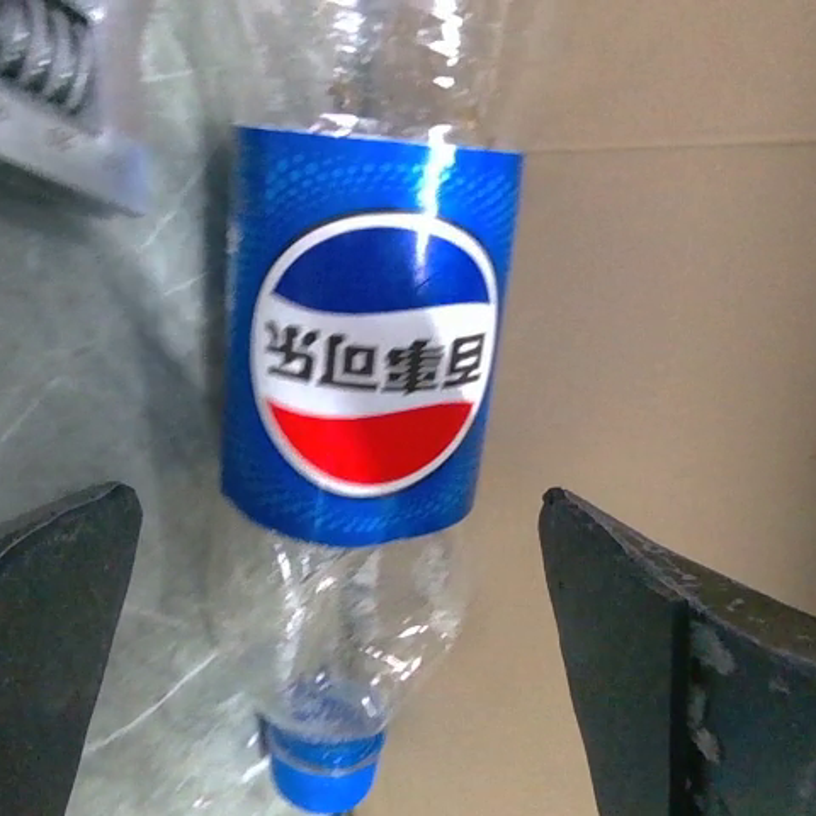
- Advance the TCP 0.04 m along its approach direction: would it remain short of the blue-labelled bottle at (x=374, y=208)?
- no
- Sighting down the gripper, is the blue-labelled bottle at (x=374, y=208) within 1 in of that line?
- no
